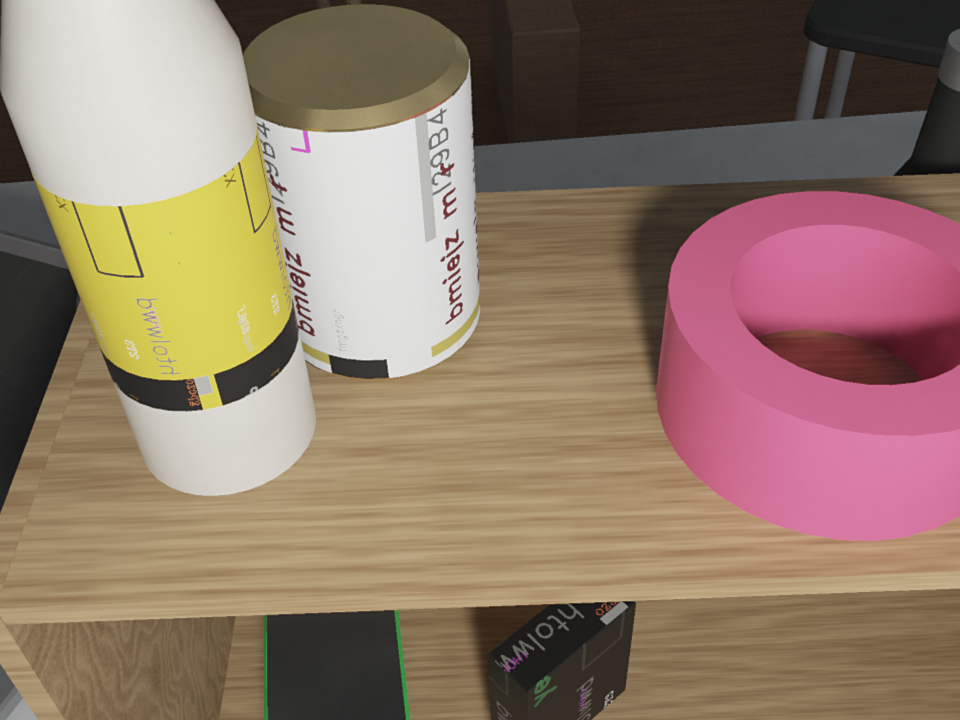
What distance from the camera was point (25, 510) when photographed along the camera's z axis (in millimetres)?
342

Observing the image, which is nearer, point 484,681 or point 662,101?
point 484,681

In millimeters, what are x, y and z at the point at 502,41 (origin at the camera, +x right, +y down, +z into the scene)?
(46, -645, 2152)

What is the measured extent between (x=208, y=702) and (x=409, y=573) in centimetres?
27.6

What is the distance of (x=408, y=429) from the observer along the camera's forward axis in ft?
1.191

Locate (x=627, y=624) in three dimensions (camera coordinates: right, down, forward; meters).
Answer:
(0.072, 0.129, 0.517)

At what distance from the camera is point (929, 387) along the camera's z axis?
0.995ft

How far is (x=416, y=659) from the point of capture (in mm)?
586

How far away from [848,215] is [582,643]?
0.778 ft

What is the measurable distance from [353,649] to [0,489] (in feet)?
0.735

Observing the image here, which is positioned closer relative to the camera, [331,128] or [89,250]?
[89,250]

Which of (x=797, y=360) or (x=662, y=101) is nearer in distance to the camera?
(x=797, y=360)

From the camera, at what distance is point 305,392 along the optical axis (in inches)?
13.78

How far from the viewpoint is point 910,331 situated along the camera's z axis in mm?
370

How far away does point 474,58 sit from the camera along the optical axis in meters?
2.470

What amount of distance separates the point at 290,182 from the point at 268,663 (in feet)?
1.120

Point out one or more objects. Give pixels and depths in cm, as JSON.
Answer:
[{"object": "can", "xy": [371, 184], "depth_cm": 31.8}]

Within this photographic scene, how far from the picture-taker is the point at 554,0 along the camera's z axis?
2.033 m
